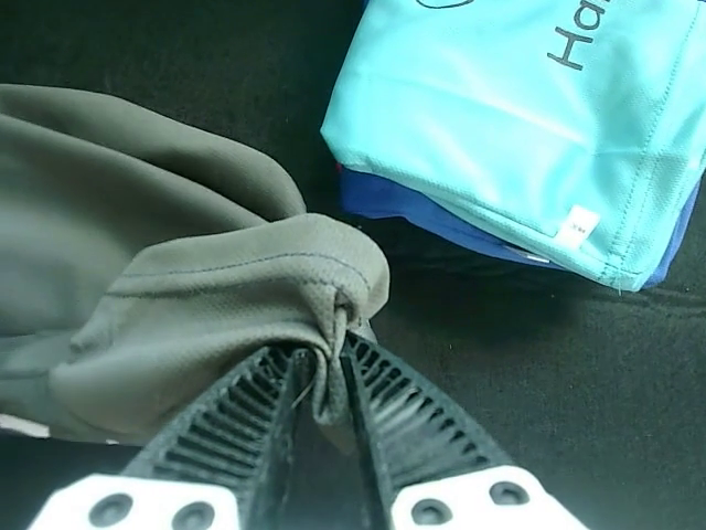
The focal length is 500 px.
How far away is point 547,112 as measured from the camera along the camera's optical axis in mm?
220

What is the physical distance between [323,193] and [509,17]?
0.400ft

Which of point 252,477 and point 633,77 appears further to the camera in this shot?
point 633,77

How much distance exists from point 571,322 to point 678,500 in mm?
116

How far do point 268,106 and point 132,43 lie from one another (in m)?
0.077

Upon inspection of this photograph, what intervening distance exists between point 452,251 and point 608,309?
10.2cm

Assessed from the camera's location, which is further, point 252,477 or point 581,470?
point 581,470

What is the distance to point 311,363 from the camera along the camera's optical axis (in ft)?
0.400

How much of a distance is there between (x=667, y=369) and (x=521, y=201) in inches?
6.73

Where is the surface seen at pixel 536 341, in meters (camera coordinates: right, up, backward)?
(0.107, -0.047, -0.284)

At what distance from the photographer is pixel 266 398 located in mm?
102

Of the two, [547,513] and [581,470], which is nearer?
[547,513]

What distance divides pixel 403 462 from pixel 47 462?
20.5 centimetres

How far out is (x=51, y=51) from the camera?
0.258 m

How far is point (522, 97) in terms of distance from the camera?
8.61 inches

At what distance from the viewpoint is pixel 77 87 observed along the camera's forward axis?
0.257 meters

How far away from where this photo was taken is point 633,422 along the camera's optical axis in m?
0.286

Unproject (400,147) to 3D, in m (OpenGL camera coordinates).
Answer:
(0.022, 0.046, -0.205)

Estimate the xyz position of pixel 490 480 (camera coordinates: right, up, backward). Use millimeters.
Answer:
(22, -34, -77)

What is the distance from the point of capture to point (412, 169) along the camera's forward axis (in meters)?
0.204

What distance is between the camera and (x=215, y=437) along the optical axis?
90mm
